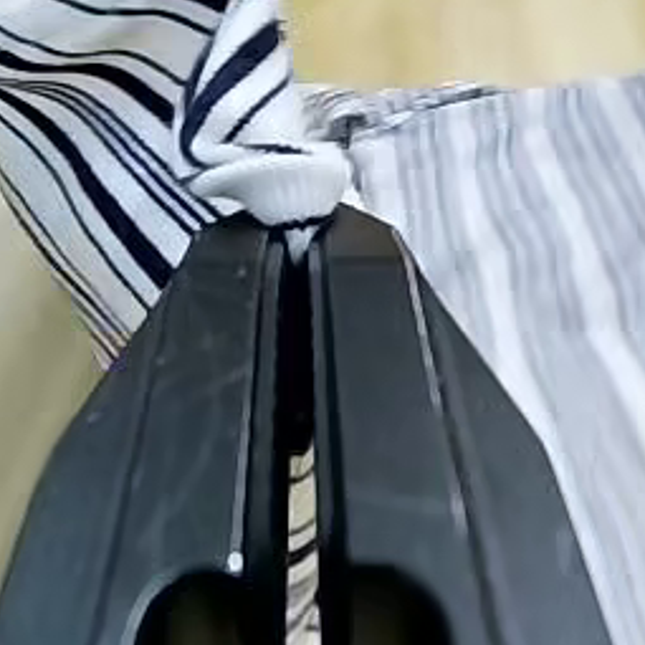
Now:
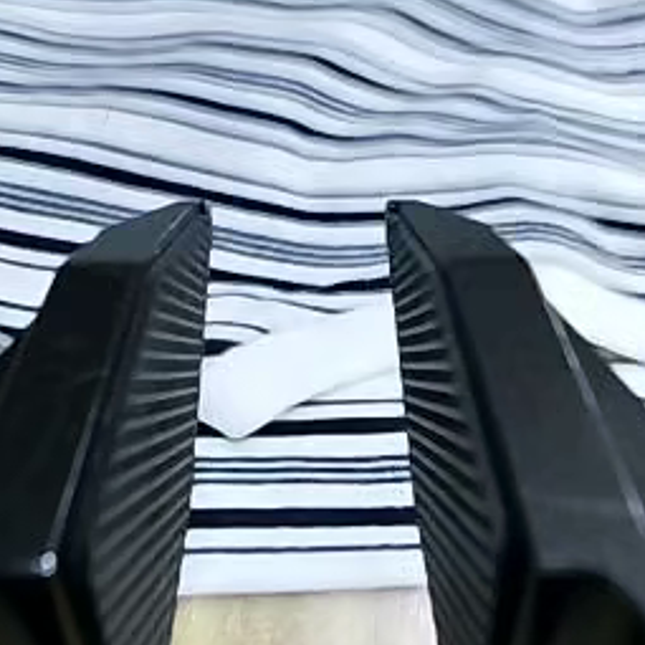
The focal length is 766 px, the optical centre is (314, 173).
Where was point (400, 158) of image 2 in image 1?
hidden
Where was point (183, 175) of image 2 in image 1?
hidden
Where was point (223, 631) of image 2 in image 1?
out of view
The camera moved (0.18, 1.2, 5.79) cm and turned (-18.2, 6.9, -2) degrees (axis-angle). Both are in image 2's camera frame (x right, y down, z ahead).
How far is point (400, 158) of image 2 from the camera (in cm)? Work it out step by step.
In image 1: hidden, so can't triangulate
Depth by eye ≈ 18.9 cm
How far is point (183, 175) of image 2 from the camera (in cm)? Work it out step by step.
In image 1: hidden, so can't triangulate
Depth by eye ≈ 17.7 cm
